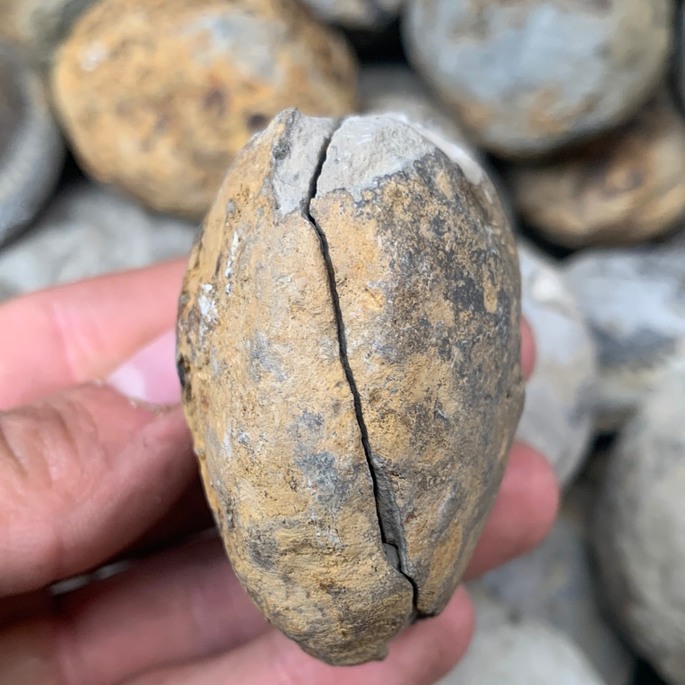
Input: Is the oval-shaped rock at [351, 377] less than 20 cm out from the lens? Answer yes or no.
Output: Yes
Input: Is the pebble at [557, 367] less than 9 cm out from the lens? Answer yes or no.
Output: No
Input: Is pixel [132, 80] less than 10 cm out from the lens? Answer yes or no.
Output: No
Input: Is pixel [552, 399] less than 50 cm out from the lens? Answer yes or no.
Output: Yes
Input: Is pixel [137, 94] less than 30 cm out from the lens? Answer yes or no.
Output: Yes
Input: Is pixel [531, 37] less than 50 cm out from the lens? Answer yes or no.
Output: Yes
Input: Please determine how far apart the pebble at [557, 367] and the oval-shaped rock at [351, 377] are. [centimeters]
Output: Roughly 9.2 cm
